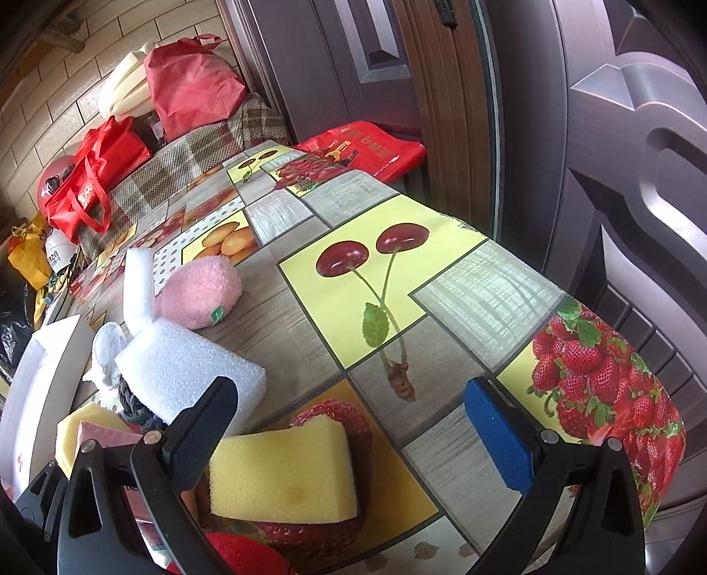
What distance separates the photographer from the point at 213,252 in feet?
0.884

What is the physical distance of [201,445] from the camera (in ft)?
0.234

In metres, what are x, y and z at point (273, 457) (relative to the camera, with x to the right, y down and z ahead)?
(-0.029, 0.060, 0.090)

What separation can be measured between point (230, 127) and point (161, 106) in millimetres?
221

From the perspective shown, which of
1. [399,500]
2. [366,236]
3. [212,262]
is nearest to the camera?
[399,500]

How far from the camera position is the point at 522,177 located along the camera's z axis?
0.330 m

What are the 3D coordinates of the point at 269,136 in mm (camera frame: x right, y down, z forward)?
(-222, -449, 626)

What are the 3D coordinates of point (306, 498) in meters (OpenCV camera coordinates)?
(-0.016, 0.070, 0.078)

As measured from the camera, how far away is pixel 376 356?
139 millimetres

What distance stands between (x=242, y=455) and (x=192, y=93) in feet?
2.576

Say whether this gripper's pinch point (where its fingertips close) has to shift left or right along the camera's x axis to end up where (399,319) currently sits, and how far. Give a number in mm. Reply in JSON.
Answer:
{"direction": "right", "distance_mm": 26}

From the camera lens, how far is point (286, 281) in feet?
0.657

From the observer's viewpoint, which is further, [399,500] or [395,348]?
[395,348]

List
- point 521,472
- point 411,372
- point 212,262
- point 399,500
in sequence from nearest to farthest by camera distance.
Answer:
point 521,472, point 399,500, point 411,372, point 212,262

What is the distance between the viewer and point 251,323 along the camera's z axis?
182 mm

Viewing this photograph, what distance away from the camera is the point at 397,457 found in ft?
0.340

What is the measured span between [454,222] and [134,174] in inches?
31.97

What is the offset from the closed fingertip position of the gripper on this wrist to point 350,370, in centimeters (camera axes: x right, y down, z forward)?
(-0.1, -0.1, 0.8)

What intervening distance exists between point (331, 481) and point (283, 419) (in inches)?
2.22

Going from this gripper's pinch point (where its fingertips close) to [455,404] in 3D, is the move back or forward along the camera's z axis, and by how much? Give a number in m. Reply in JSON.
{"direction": "back", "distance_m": 0.018}

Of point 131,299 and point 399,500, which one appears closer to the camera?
point 399,500

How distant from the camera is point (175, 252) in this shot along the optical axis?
12.21 inches

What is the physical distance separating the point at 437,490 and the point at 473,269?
0.123 meters

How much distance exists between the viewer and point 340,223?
22.9cm

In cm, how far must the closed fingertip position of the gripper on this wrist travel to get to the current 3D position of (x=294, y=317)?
6.3

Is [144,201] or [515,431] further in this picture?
[144,201]

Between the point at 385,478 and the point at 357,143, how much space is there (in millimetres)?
683
